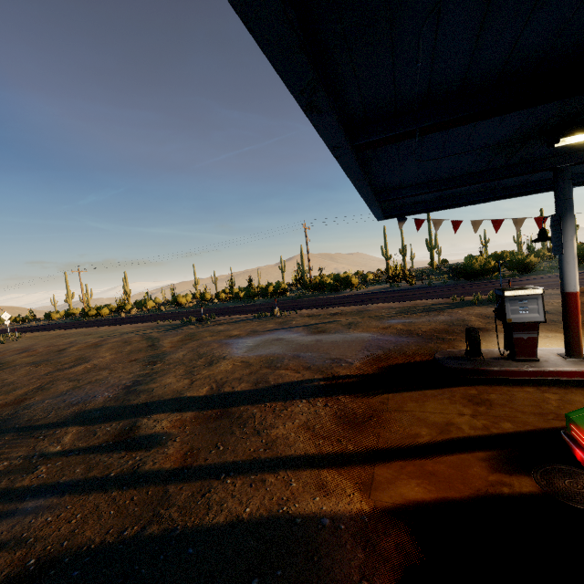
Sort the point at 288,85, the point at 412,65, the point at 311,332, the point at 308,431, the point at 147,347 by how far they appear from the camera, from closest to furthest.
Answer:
the point at 288,85 → the point at 412,65 → the point at 308,431 → the point at 311,332 → the point at 147,347

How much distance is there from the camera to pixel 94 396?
7863 millimetres

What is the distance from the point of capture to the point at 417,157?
4.97 m

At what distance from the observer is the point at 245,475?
386 cm

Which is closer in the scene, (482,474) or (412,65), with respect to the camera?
(412,65)

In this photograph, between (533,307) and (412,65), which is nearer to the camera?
(412,65)

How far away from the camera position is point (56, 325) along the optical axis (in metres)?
40.0

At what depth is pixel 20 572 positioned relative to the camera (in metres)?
2.88

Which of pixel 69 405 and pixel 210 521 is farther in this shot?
pixel 69 405

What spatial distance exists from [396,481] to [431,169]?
5.37m

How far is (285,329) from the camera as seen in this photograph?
1395 cm

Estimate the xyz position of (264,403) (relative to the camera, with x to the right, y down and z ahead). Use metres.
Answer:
(-0.57, 2.30, 6.01)

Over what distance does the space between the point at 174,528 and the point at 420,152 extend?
609cm

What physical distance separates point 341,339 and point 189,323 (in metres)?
13.9

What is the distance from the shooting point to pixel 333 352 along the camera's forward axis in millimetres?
9172

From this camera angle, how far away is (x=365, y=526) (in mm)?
2916

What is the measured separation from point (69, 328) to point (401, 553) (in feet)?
118

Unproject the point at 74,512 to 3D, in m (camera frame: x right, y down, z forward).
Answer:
(-2.70, 2.73, 3.62)

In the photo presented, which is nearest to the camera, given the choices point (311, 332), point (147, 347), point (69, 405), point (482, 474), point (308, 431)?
point (482, 474)

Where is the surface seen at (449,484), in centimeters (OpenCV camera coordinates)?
(178, 218, 331)

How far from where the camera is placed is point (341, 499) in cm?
329

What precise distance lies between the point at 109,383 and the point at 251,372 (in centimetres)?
452

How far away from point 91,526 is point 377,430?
3878mm
